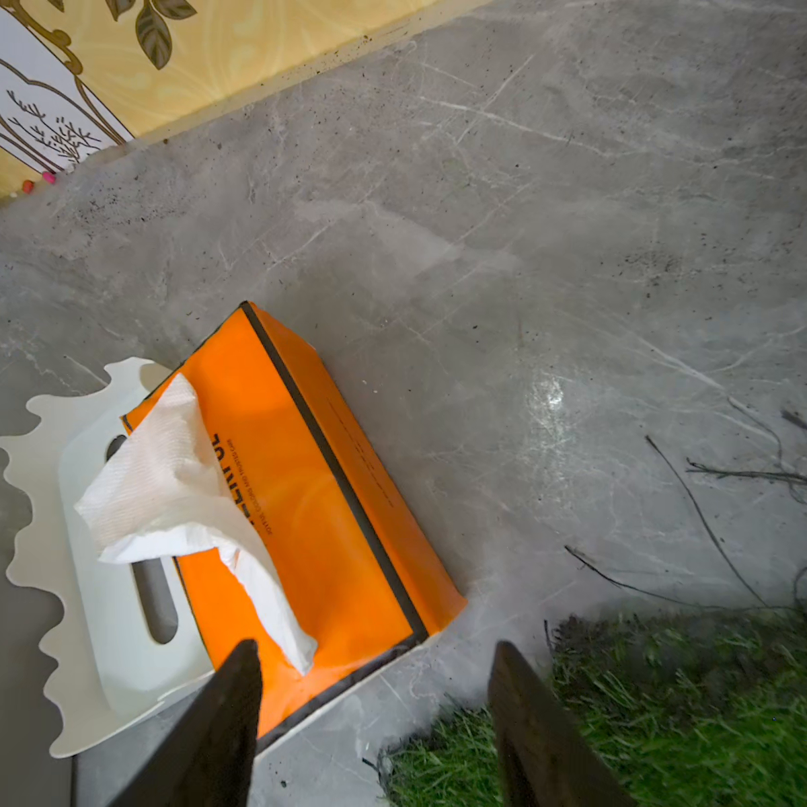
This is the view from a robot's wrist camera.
Is the statement 'the white slotted lid located at x=70, y=558 is to the left of the gripper, as the camera sees it' false or true?
A. false
B. true

B

Packing a shelf left to right in the order shown in the photo, does the white tissue located at x=168, y=489 go in before or after the orange pack located at x=306, y=489?
A. after
B. before

B

If the white tissue located at x=168, y=489 is ranked as more distant from the camera than the white slotted lid located at x=70, y=558, is that ranking wrong or correct?
A. correct
B. wrong

B

If something moved straight from the lens to each object at the same pace, which trip, to the white slotted lid located at x=70, y=558 or the white tissue located at x=168, y=489, would be slower?
A. the white slotted lid
B. the white tissue

A

With pixel x growing to the right, is the gripper's x-coordinate smaller or larger than the white slotted lid located at x=70, y=558's in the camera image?
A. larger
B. smaller

A

After a 90-degree counterclockwise rotation of the image, is the orange pack located at x=306, y=489 positioned below or above the white tissue located at x=168, y=489?
A. below
B. above

B

